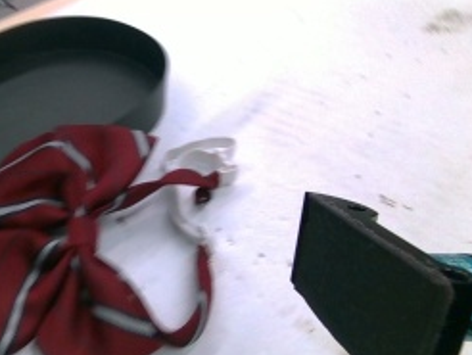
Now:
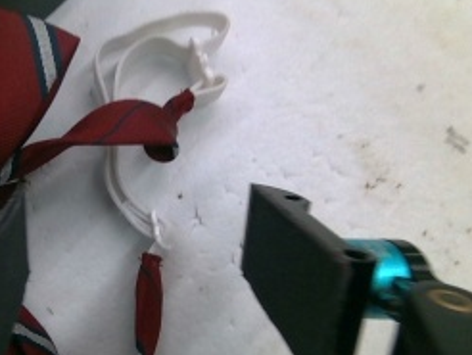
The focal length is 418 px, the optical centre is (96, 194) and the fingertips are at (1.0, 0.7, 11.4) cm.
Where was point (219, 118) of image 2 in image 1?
[237, 192]
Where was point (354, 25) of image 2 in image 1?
[311, 149]
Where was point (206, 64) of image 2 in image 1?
[225, 159]
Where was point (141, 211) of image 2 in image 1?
[195, 225]
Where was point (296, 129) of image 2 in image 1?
[285, 197]
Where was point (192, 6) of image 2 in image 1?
[215, 136]
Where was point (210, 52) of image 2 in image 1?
[227, 155]
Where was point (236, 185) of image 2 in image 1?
[252, 224]
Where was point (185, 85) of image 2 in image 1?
[214, 169]
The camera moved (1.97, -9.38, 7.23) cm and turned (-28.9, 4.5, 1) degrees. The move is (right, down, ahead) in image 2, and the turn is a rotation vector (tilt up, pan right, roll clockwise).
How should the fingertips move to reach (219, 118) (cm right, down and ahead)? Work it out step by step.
Same point in image 1: (237, 192)
Lens distortion: small
Corrected for the turn = (237, 192) rotated by (28.9, -4.5, -1) degrees = (216, -39)
Shift in y = -39 − 118 = -157 px
Pixels from centre = -39 − 194 = -233 px
Depth = (focal length × move down − pixels from centre × move ahead) ÷ shift = (418 × (-9.38) − (-233) × 7.23) ÷ (-157) = (-3920.84 − (-1684.59)) ÷ (-157) = -2236.25 ÷ (-157) = 14.2 cm
Right of the camera = (x − centre x) × depth ÷ focal length = (219 − 96) × 14.2 ÷ 418 = 4.2 cm
Down from the camera = (y − centre y) × depth ÷ focal length = (118 − 194) × 14.2 ÷ 418 = -2.6 cm
Offset = (right, down, depth) − fingertips = (4.2, -2.6, 14.2) − (1.0, 0.7, 11.4) = (3.2, -3.3, 2.8) cm
Is that point where the fingertips would close? no
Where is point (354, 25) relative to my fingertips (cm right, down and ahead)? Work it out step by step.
Same point in image 1: (311, 149)
Lens distortion: small
Corrected for the turn = (311, 149) rotated by (28.9, -4.5, -1) degrees = (307, -96)
Shift in y = -96 − 25 = -121 px
Pixels from centre = -96 − 194 = -290 px
Depth = (focal length × move down − pixels from centre × move ahead) ÷ shift = (418 × (-9.38) − (-290) × 7.23) ÷ (-121) = (-3920.84 − (-2096.7)) ÷ (-121) = -1824.14 ÷ (-121) = 15.1 cm
Right of the camera = (x − centre x) × depth ÷ focal length = (354 − 96) × 15.1 ÷ 418 = 9.3 cm
Down from the camera = (y − centre y) × depth ÷ focal length = (25 − 194) × 15.1 ÷ 418 = -6.1 cm
Offset = (right, down, depth) − fingertips = (9.3, -6.1, 15.1) − (1.0, 0.7, 11.4) = (8.3, -6.8, 3.7) cm
Is that point where the fingertips would close? no
